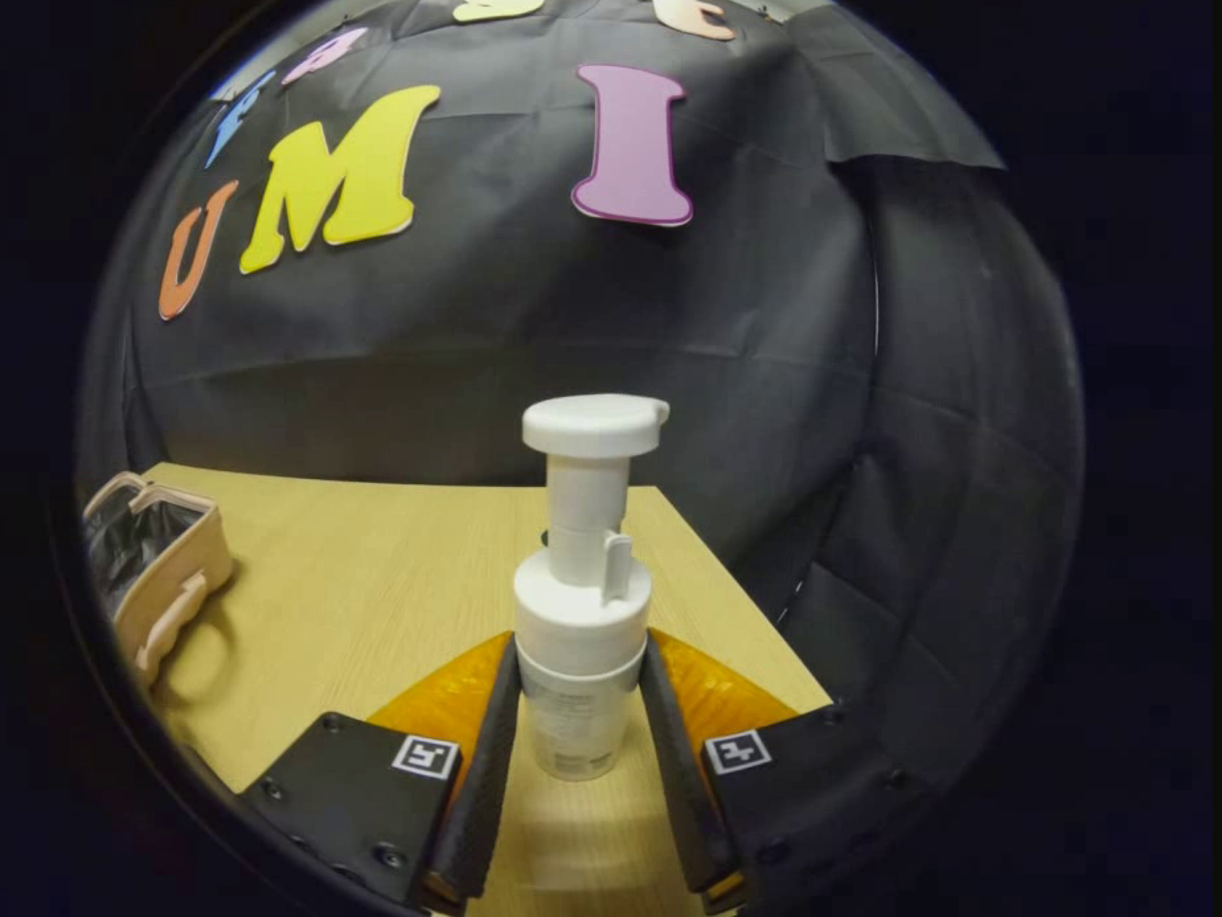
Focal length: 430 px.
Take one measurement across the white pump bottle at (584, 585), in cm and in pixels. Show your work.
Physical span ~ 3.9 cm
Opposite edges: (513, 579), (652, 592)
Span in the image = sqrt((652 - 513)**2 + (592 - 579)**2) = 140 px
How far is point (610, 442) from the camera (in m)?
0.092
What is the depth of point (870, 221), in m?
0.515
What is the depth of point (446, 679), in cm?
11.1
